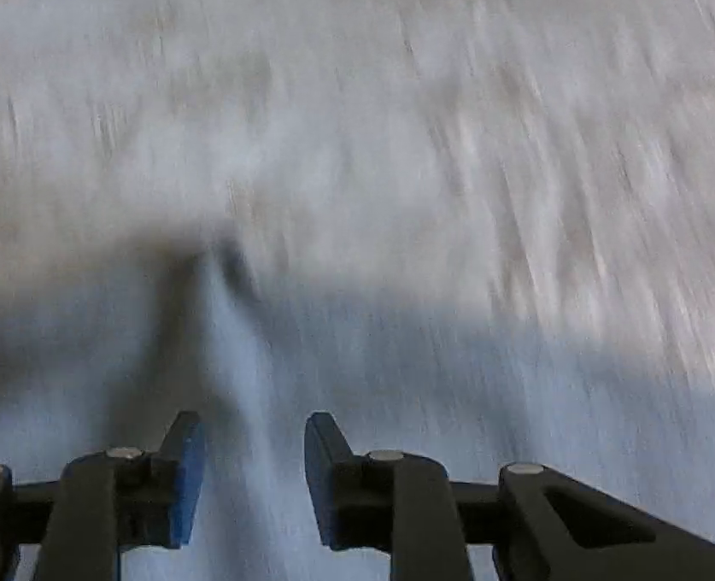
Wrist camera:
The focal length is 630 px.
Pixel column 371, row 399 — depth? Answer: Its depth is about 20.4 cm.
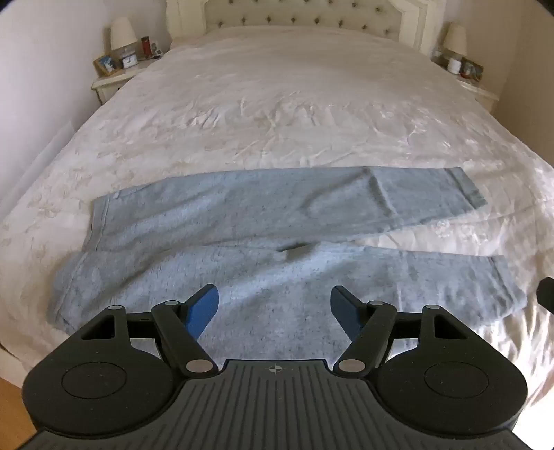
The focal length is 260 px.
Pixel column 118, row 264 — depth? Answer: Its depth is about 37.0 cm.
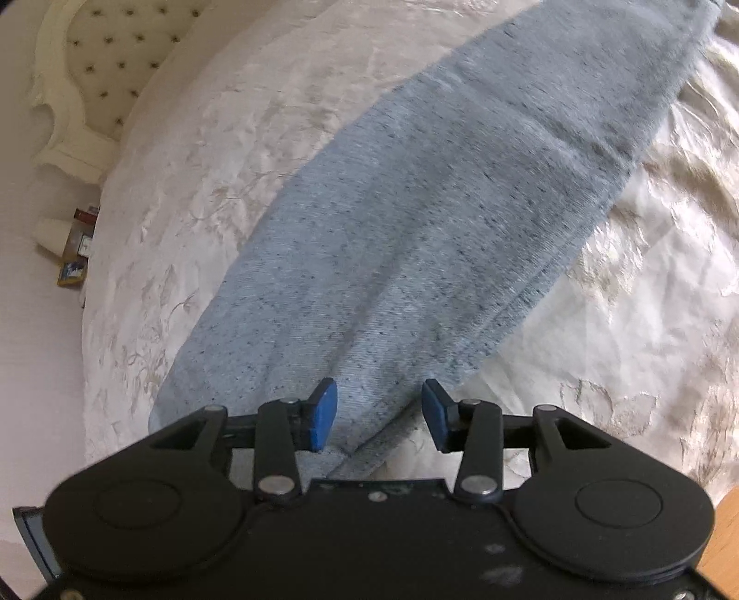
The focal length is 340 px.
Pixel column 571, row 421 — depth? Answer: Its depth is about 7.6 cm.
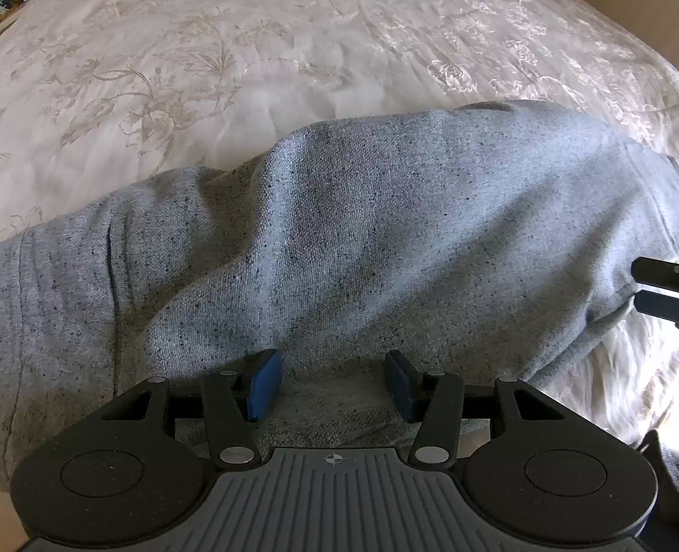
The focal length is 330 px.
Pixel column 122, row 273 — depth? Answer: Its depth is about 14.0 cm.
